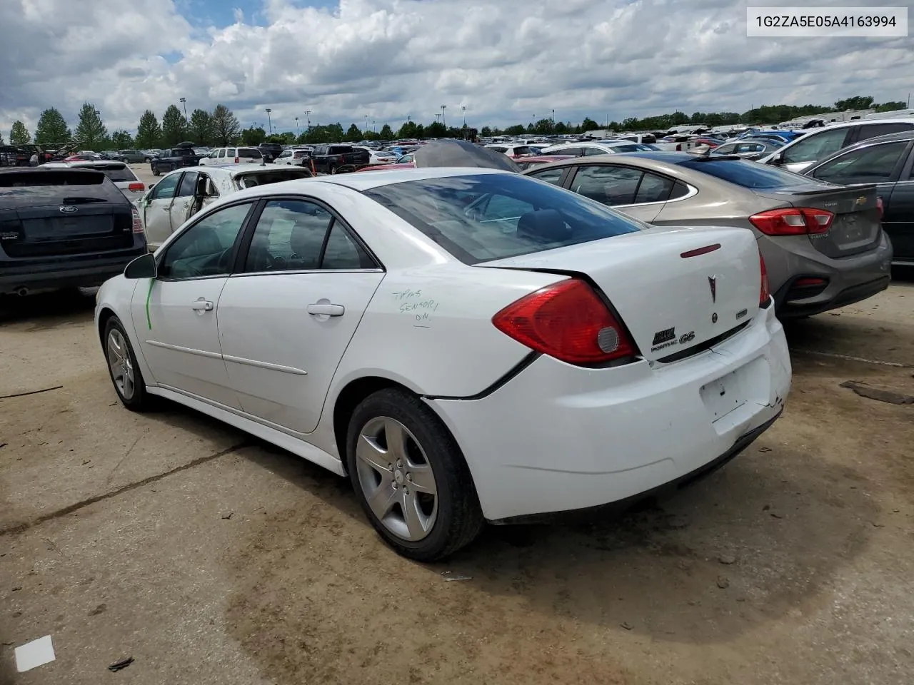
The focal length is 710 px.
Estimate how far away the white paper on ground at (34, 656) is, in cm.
247.3
